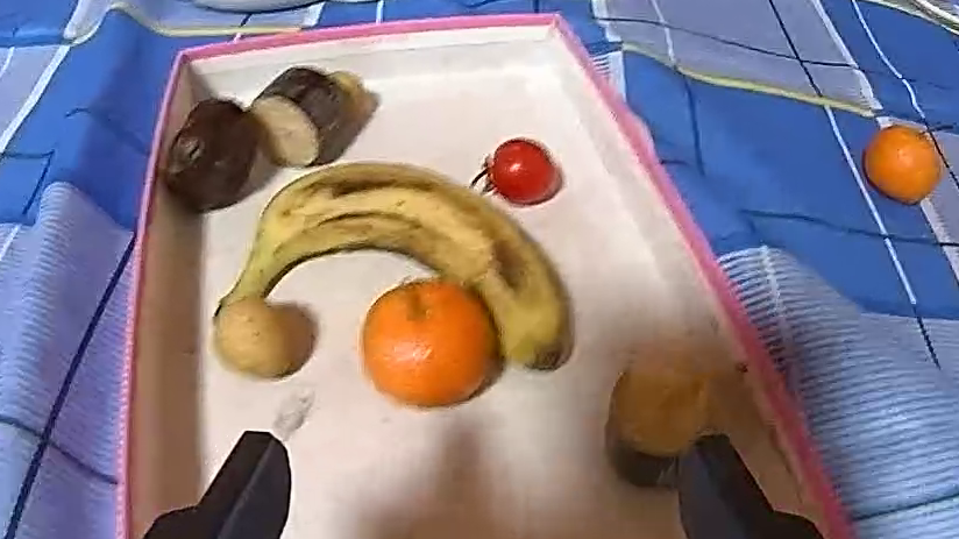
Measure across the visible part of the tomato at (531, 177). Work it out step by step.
True size ≈ 3.0 cm
Opposite edges: (493, 155), (557, 192)
Size in the image = √((557 − 493)² + (192 − 155)²) = 74 px
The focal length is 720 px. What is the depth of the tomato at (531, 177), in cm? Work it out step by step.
Depth = focal length × true size / size in the image = 720 × 3.0 / 74 = 29.2 cm
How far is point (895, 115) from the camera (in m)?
0.380
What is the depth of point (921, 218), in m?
0.319
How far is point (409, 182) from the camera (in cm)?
25.3
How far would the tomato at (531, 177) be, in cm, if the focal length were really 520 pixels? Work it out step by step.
Depth = focal length × true size / size in the image = 520 × 3.0 / 74 = 21.1 cm
